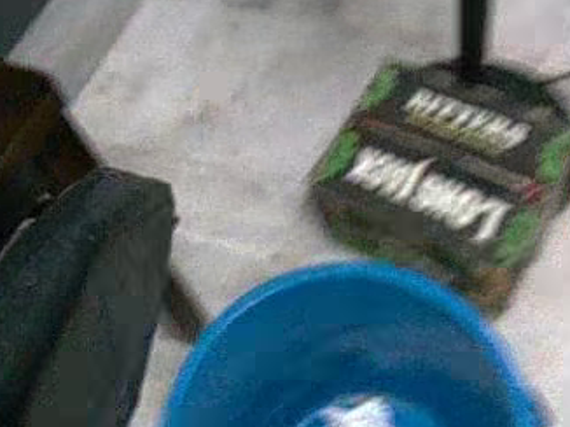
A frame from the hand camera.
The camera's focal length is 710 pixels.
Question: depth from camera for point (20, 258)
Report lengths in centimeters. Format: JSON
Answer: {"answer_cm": 7.3}

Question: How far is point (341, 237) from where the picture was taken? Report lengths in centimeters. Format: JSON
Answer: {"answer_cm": 83.3}

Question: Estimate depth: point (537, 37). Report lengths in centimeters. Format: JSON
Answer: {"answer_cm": 96.1}

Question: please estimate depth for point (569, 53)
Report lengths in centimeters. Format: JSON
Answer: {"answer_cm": 93.9}

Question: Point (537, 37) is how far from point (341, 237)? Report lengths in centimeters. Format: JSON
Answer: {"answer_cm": 41.9}

